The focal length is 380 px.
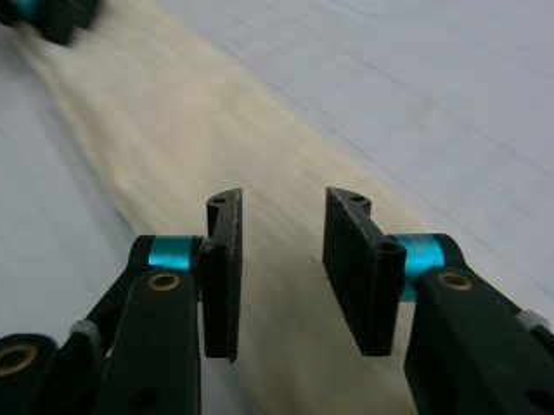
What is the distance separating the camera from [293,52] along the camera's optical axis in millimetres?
204

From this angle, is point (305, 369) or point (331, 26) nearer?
point (305, 369)

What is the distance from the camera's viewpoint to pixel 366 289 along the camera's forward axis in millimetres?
76

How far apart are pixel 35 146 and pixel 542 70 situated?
0.248 meters

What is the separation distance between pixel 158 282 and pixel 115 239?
8.1 centimetres

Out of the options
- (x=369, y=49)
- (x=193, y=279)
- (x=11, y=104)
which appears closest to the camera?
(x=193, y=279)

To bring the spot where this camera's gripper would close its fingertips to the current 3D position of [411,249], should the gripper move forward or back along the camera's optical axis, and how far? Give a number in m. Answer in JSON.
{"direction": "back", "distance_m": 0.035}

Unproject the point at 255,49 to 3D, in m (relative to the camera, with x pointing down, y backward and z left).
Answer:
(-0.087, -0.206, 0.012)

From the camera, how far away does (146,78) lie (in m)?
0.185

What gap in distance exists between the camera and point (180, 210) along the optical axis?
0.452 feet

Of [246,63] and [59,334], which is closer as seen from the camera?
[59,334]

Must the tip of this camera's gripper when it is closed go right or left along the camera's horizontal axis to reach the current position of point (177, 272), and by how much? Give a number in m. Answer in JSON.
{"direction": "left", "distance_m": 0.017}

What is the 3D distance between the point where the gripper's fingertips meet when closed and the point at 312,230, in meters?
0.027

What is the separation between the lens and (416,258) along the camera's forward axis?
77mm

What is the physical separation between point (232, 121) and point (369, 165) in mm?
63

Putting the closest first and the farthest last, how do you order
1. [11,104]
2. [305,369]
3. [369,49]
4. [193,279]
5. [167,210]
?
[193,279], [305,369], [167,210], [11,104], [369,49]

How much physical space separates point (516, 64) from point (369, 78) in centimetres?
7.6

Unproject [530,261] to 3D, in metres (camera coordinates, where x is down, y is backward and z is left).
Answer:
(0.019, -0.137, -0.087)

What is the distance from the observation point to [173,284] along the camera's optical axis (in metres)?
0.065

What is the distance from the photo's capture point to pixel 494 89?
189mm

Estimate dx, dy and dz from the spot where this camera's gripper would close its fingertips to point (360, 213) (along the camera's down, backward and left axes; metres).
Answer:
(-0.005, 0.026, -0.019)

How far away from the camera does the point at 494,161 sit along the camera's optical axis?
0.535ft

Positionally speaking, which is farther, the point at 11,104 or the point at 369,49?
the point at 369,49

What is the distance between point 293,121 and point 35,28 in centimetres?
14.5

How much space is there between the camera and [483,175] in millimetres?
159

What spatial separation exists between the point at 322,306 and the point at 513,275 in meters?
0.074

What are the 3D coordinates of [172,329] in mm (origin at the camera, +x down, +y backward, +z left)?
(18, -54, 15)
